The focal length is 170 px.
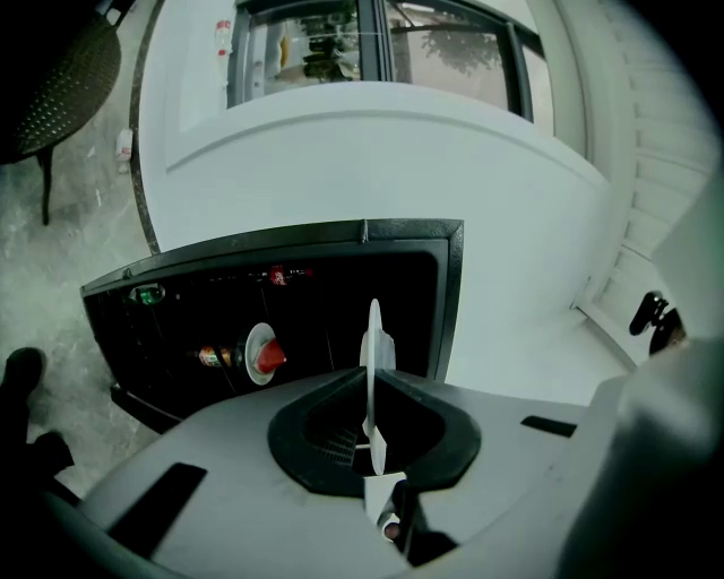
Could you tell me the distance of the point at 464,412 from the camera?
50mm

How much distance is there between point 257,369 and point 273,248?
32.6 cm

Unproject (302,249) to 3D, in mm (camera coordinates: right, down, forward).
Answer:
(-61, -38, 163)

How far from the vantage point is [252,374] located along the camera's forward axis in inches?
12.79

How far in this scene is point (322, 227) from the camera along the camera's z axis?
159 millimetres

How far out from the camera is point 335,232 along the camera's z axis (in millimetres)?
161

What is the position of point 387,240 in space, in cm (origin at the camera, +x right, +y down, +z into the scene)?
(2.4, -4.7, 16.7)

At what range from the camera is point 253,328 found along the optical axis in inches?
13.82

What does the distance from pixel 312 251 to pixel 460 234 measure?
0.161 m

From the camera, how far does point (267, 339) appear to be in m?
0.388

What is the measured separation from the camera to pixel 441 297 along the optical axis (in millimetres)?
189

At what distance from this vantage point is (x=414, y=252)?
0.576 feet

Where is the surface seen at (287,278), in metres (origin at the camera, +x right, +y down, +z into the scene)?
(-0.172, -0.019, 0.368)

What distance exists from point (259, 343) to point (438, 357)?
1.265ft

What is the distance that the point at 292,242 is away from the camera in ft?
0.524
